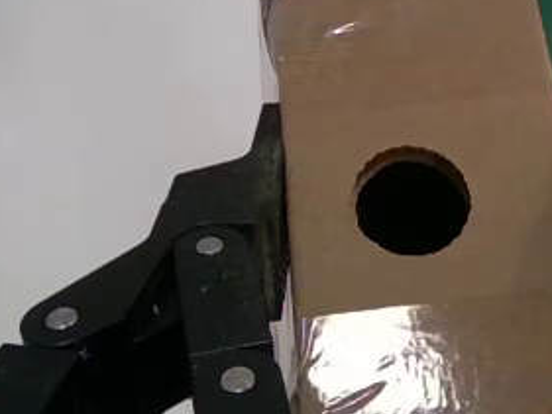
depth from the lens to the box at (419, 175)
The distance from the camera to the box at (419, 175) is 150 mm.

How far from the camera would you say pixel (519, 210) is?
The camera is separated from pixel (519, 210) by 140 mm.

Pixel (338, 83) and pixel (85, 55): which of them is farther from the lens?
Between pixel (338, 83) and pixel (85, 55), the greater distance from the camera belongs to pixel (85, 55).

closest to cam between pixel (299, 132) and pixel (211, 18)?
Pixel (299, 132) and pixel (211, 18) differ in depth, and the closer of them is pixel (299, 132).

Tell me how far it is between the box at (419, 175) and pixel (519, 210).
The Euclidean distance from the box at (419, 175) to pixel (519, 210) measures 19 mm.

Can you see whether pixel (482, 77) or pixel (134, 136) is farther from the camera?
Between pixel (482, 77) and pixel (134, 136), the object deeper in the scene is pixel (134, 136).

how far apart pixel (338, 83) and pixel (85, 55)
A string stretched from pixel (338, 83) to pixel (85, 55) would measure 523 mm.

